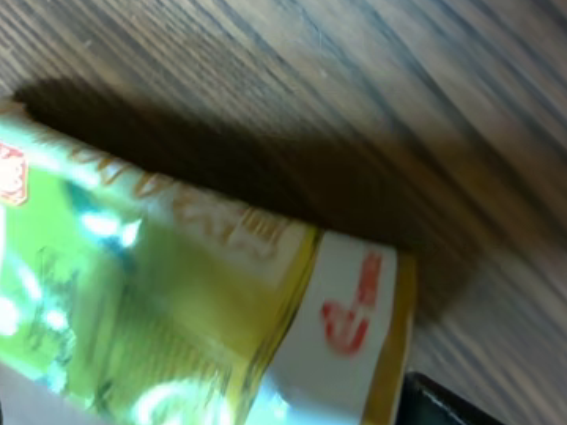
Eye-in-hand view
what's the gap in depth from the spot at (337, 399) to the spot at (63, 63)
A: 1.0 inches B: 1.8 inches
B: 1.8 inches
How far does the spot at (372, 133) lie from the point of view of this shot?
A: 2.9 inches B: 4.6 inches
B: 4.6 inches
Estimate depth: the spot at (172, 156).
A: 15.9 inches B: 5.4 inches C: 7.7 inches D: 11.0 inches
B: 5.4 inches
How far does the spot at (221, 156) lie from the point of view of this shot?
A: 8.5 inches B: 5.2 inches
B: 5.2 inches
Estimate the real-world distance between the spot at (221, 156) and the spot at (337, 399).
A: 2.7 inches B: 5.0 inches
A: 2.7 inches
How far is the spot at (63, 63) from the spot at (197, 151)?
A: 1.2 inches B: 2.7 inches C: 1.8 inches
C: 1.8 inches
